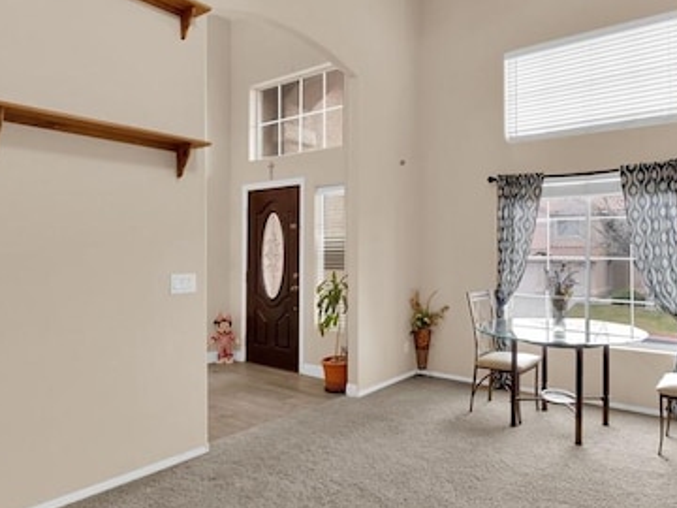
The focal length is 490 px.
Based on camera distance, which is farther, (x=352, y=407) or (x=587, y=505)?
(x=352, y=407)

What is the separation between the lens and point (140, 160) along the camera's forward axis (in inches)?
126

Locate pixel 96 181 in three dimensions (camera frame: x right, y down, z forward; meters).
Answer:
(-1.34, -0.41, 3.01)

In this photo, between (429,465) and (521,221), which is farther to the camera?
(521,221)

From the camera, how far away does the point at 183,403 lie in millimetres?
3395

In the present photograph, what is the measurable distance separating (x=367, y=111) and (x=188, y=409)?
3.00 metres

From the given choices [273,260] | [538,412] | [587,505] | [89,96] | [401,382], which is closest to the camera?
[587,505]

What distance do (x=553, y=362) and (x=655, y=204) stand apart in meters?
1.66

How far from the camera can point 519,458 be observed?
10.2ft

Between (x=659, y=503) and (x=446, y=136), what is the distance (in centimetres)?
377

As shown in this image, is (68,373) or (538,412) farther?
(538,412)

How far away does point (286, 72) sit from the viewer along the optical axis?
6.06m

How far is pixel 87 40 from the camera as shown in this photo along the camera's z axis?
2979mm

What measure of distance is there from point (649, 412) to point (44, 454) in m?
4.24

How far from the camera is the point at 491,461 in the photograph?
10.1ft

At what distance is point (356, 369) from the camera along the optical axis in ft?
15.2

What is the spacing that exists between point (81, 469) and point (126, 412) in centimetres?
35

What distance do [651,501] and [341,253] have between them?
374cm

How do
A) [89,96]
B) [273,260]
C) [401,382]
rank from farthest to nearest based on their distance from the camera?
[273,260], [401,382], [89,96]

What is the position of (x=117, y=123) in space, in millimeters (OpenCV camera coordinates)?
(-1245, -758, 3043)

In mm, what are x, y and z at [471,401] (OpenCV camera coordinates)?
(1170, 1272, 4157)

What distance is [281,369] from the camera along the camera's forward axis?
5939 mm

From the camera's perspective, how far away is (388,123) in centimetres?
498
